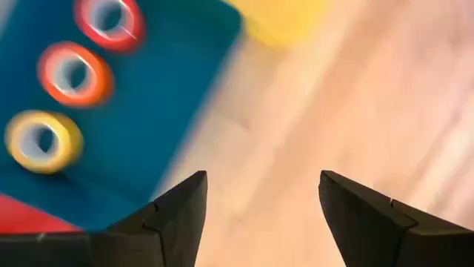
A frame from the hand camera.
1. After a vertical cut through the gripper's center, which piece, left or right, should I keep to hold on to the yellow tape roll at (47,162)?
left
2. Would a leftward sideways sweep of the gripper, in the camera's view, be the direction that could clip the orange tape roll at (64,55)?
yes
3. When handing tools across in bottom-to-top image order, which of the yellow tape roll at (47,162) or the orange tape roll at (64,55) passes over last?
the orange tape roll
